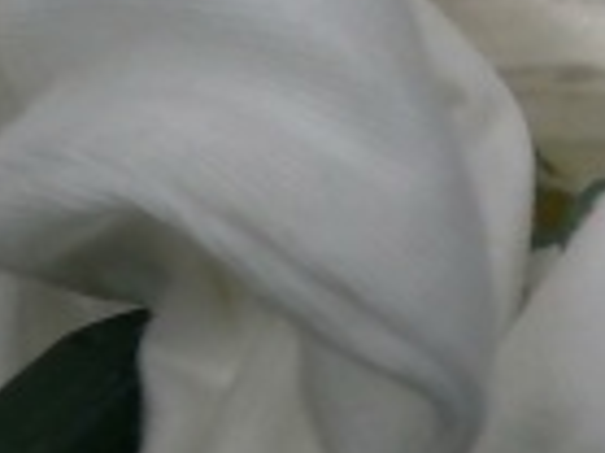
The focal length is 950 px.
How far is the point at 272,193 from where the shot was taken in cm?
7.3

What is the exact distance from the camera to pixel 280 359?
8.2 cm

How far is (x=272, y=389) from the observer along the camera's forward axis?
0.08 metres

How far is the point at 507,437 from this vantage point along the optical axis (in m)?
0.07

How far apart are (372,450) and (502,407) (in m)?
0.01

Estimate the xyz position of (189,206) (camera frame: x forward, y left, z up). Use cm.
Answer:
(7.4, 0.8, 0.1)

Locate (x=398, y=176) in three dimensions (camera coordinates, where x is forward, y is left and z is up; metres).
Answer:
(0.073, -0.007, 0.004)

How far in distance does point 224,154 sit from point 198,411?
0.079 feet

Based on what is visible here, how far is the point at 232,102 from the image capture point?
3.05 inches

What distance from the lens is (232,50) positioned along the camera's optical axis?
79 mm

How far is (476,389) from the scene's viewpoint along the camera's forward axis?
70 millimetres

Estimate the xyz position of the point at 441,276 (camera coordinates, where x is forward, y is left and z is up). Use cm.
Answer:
(7.1, -1.1, -0.4)

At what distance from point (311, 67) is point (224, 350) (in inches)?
1.04

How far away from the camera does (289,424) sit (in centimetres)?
7.9

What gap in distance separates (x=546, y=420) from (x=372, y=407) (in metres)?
0.01

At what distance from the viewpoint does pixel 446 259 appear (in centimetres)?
7.1
